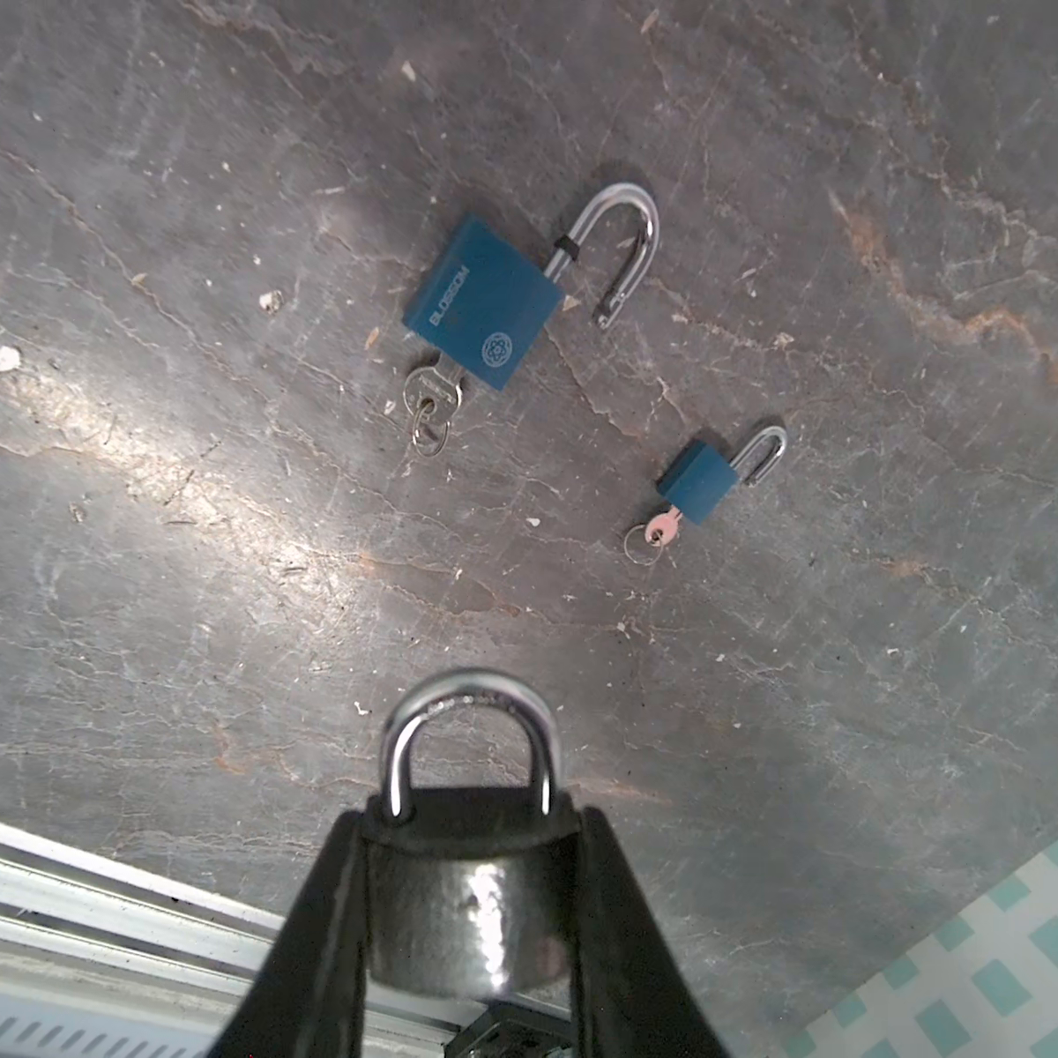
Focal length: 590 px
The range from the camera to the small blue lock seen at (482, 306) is 17.5 cm.
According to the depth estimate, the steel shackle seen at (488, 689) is 8.7 cm from the camera.
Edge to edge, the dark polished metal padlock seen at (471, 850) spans 3.1 cm.
